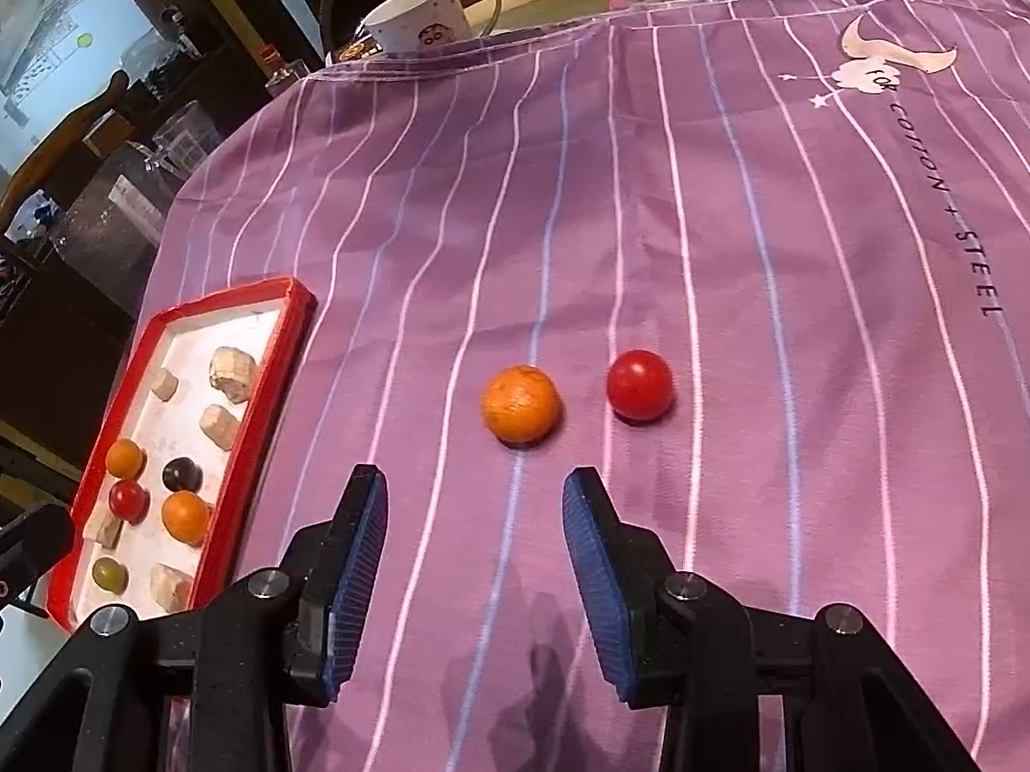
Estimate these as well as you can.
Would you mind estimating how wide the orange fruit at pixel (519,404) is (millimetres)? Measured across, the orange fruit at pixel (519,404) comes to 37 millimetres.
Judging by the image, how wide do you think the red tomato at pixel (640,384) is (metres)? To grasp the red tomato at pixel (640,384), the gripper must open about 0.030 metres.
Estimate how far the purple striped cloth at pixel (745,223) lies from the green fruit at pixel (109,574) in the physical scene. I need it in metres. From the green fruit at pixel (109,574) to the purple striped cloth at pixel (745,223) it is 0.476 metres.
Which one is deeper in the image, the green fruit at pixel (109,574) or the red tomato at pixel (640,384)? Of the red tomato at pixel (640,384) and the green fruit at pixel (109,574), the one with the larger depth is the green fruit.
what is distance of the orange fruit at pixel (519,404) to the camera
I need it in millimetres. The camera is separated from the orange fruit at pixel (519,404) by 242 millimetres.
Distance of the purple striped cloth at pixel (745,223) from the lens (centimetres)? The estimated depth of the purple striped cloth at pixel (745,223) from the camera is 27.2 centimetres.
